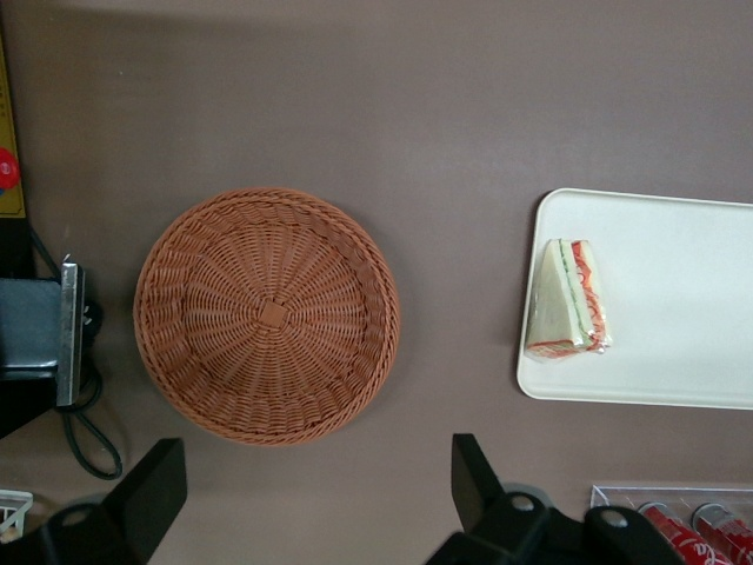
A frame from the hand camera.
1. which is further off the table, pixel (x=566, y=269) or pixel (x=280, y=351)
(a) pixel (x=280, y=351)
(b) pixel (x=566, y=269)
b
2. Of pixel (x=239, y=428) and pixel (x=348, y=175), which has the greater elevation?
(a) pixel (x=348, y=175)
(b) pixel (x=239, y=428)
b
